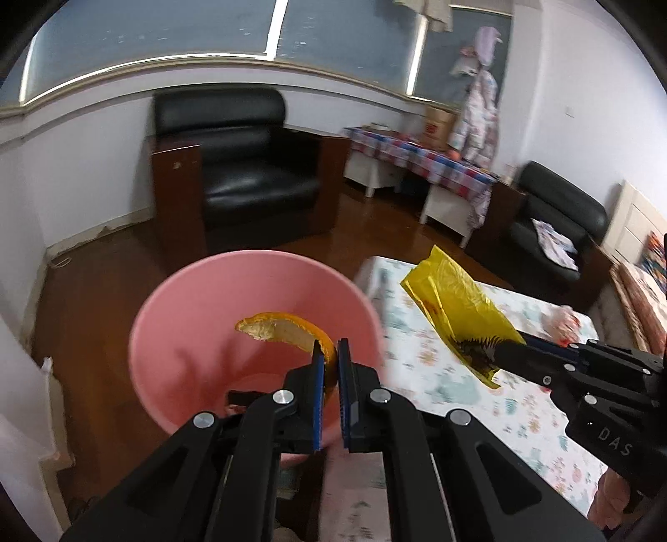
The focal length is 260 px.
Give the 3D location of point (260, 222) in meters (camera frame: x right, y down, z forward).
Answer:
(-0.313, -0.266, 1.069)

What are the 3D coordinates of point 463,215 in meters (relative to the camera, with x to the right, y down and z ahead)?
(0.888, -0.455, 1.534)

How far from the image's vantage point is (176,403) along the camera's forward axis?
0.201 m

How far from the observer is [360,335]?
242 mm

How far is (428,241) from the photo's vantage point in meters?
1.609

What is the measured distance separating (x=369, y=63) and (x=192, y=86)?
1477mm

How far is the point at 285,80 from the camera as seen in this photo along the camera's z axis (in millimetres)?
1291

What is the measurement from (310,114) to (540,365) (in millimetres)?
2036

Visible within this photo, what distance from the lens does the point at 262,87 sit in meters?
1.197

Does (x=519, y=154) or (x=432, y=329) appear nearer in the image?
(x=432, y=329)

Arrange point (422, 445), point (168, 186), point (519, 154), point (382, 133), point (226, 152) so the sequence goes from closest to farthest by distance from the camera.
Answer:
point (422, 445)
point (168, 186)
point (226, 152)
point (519, 154)
point (382, 133)

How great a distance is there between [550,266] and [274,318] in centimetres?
157.1

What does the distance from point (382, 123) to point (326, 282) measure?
246.4cm

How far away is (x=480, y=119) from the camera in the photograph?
52.68 inches

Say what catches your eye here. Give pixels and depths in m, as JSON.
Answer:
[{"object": "yellow bag", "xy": [459, 309], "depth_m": 0.136}, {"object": "table", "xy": [425, 375], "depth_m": 0.237}, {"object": "orange peel", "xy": [288, 329], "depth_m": 0.130}, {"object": "pink bucket", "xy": [175, 342], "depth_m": 0.237}]

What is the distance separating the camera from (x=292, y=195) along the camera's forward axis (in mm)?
1075

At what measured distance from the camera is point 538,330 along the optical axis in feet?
1.039

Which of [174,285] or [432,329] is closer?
[174,285]
